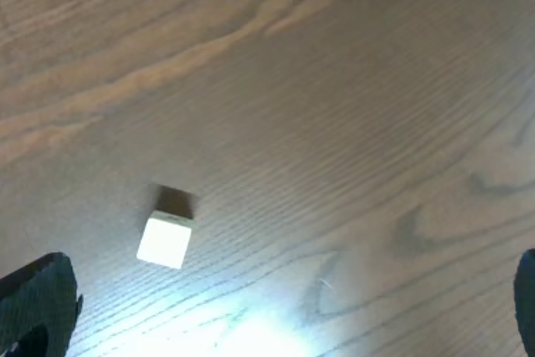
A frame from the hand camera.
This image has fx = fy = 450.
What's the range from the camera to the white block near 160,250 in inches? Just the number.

12.3

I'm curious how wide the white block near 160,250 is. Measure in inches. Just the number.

1.2

